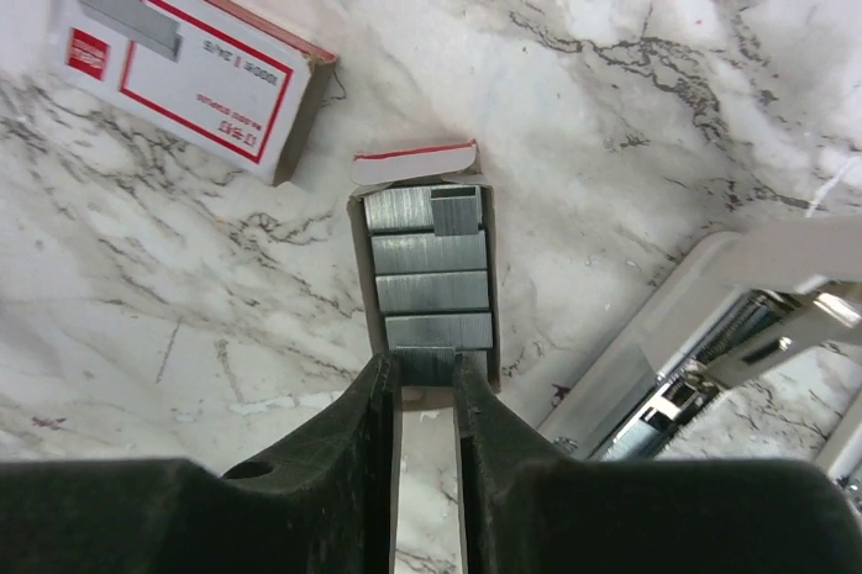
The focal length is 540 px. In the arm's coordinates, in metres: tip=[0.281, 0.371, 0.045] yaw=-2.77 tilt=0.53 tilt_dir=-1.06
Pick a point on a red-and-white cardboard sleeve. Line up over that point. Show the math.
Red-and-white cardboard sleeve: at (185, 79)
Where the gripper would land: (436, 332)
Offset right in the image ≈ -0.064 m
Offset up in the image ≈ 0.076 m
Image right, in the arm's axes = (cos(yaw), sin(yaw)) = (cos(-2.77), sin(-2.77)) = (-0.932, -0.363)
Image up, in the arm's axes = (-sin(yaw), cos(yaw)) = (0.363, -0.932)
Move = offset right * image right + offset up * image up = -0.064 * (-0.932, -0.363) + 0.076 * (0.363, -0.932) = (0.087, -0.048) m
Target = tip + move = (0.281, 0.371) + (0.087, -0.048) = (0.368, 0.323) m
Distance to move = sqrt(0.087^2 + (-0.048)^2) = 0.099 m
Lined up to begin with (within 0.02 m)? 0.099 >= 0.02, so no
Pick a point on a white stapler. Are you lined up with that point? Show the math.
White stapler: at (772, 290)
Where the gripper would land: (436, 332)
Offset right in the image ≈ 0.081 m
Offset up in the image ≈ 0.027 m
Image right, in the arm's axes = (cos(yaw), sin(yaw)) = (cos(-2.77), sin(-2.77)) = (-0.932, -0.363)
Image up, in the arm's axes = (-sin(yaw), cos(yaw)) = (0.363, -0.932)
Move = offset right * image right + offset up * image up = 0.081 * (-0.932, -0.363) + 0.027 * (0.363, -0.932) = (-0.066, -0.055) m
Target = tip + move = (0.281, 0.371) + (-0.066, -0.055) = (0.215, 0.316) m
Distance to move = sqrt((-0.066)^2 + (-0.055)^2) = 0.086 m
Lined up (within 0.02 m)? 0.086 >= 0.02, so no
